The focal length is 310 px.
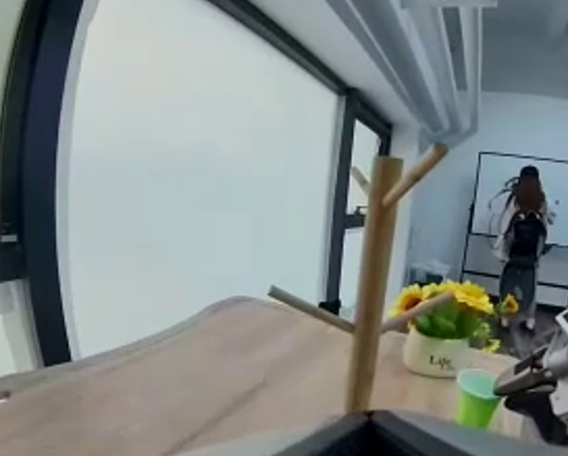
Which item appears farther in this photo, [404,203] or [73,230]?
[404,203]

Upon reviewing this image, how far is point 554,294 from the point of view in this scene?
2.45 meters

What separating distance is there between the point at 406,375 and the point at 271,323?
0.35 metres

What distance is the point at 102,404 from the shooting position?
41.7 cm

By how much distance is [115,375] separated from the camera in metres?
0.50

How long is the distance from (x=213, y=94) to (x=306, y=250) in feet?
3.46

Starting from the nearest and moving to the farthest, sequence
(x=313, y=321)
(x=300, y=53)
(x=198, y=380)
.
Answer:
(x=198, y=380), (x=313, y=321), (x=300, y=53)

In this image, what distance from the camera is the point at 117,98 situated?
89.1 cm

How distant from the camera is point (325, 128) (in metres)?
1.92

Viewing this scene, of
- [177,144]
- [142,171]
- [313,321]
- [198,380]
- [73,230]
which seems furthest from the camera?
[177,144]

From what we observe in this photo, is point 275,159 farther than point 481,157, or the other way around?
point 481,157

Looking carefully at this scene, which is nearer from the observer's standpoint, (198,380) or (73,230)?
(198,380)

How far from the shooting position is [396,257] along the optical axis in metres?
2.79

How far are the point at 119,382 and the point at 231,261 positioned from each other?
91.4cm

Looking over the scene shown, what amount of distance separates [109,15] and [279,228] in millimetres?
1155

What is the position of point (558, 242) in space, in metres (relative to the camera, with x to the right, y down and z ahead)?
(2.756, 0.107, 2.418)

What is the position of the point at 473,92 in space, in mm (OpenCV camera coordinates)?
(1423, -1105, 2075)

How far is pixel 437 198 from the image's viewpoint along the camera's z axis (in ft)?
10.38

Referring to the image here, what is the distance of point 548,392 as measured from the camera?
247mm

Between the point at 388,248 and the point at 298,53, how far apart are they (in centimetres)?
154.1

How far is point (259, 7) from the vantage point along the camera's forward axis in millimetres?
1177

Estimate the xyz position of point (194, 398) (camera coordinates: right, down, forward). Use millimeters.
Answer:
(-147, 257, 452)

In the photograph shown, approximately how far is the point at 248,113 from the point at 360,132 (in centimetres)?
121.4
